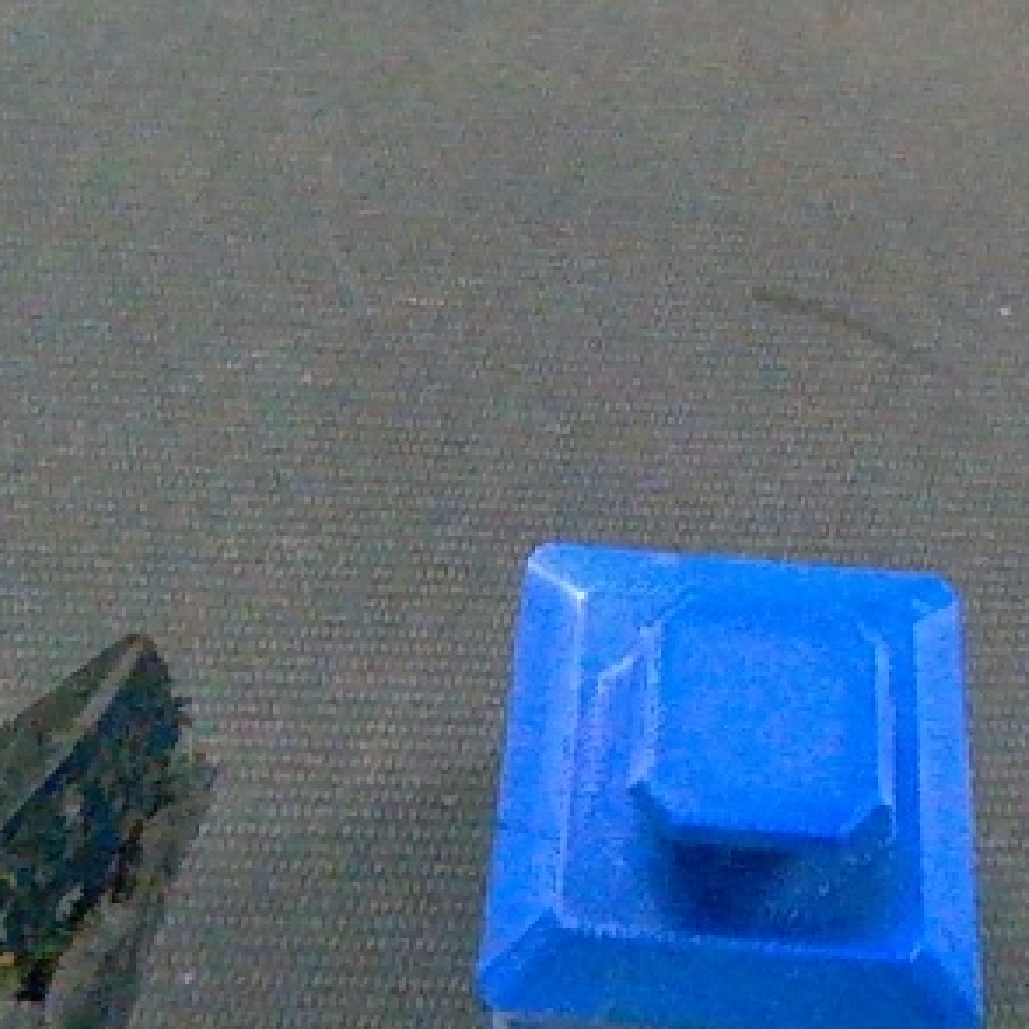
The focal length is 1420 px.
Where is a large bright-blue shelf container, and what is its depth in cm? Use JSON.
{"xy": [729, 901], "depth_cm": 12.4}
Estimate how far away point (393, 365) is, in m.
0.243
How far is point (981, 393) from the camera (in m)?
0.249
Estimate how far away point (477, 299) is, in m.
0.252
